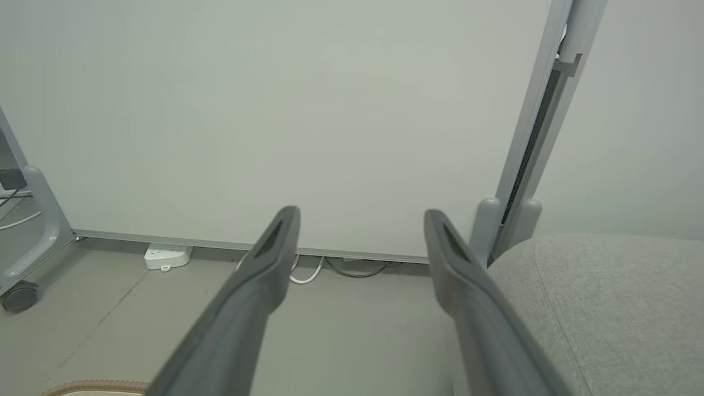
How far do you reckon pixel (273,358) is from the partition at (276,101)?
I get 44.9 cm.
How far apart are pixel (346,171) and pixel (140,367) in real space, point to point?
They're about 49.8 cm apart.
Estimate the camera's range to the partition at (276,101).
The partition at (276,101) sits about 52.7 cm away.
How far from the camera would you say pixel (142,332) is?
That's 59.5 cm.
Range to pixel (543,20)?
About 42.7 cm from the camera.
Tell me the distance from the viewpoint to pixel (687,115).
It's about 46.3 cm away.
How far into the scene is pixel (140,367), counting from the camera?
53.8 cm from the camera.
